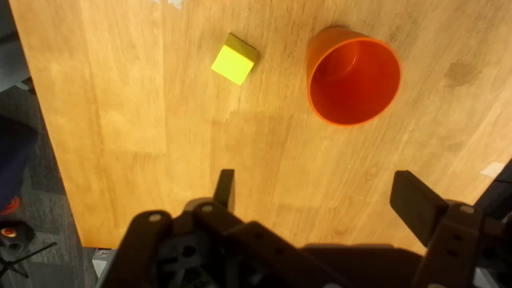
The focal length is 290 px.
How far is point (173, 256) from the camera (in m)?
0.111
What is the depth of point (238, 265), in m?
0.097
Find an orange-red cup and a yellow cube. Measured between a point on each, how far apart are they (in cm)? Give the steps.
Orange-red cup: at (353, 66), depth: about 30.9 cm
Yellow cube: at (235, 60), depth: about 28.4 cm
Offset in the image plane: about 12.2 cm
Depth offset = 30.9 - 28.4 = 2.5 cm
Straight-line distance = sqrt(offset in the image plane^2 + depth offset^2) = sqrt(12.2^2 + 2.5^2) = 12.5 cm
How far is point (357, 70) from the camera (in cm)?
30.0
